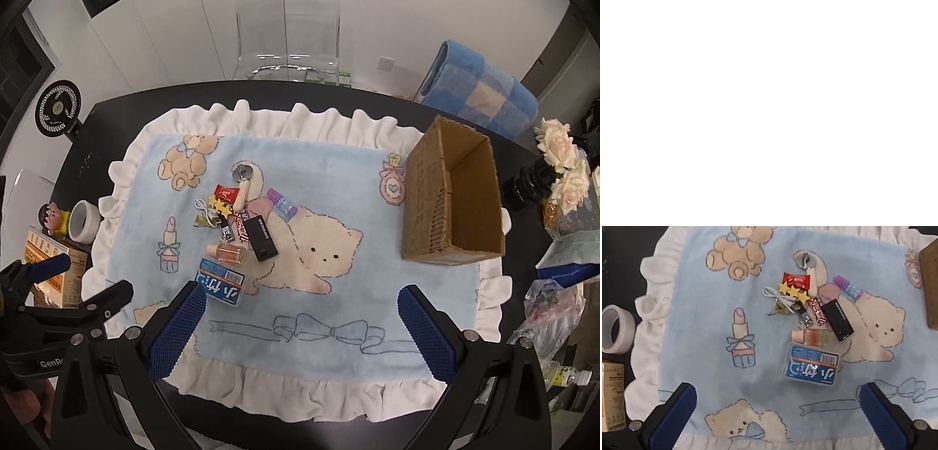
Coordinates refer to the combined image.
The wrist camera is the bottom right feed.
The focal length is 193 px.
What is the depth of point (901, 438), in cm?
6.0
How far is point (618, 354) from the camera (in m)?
0.302
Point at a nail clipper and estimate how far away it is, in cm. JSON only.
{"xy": [804, 313], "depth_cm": 32.1}
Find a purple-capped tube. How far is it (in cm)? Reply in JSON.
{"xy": [848, 287], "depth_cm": 33.0}
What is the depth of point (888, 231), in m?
0.374
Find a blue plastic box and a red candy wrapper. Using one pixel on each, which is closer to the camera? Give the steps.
Blue plastic box: at (811, 367), depth ≈ 28.4 cm
Red candy wrapper: at (797, 281), depth ≈ 32.7 cm
Depths: 28.4 < 32.7
Closer to the camera: blue plastic box
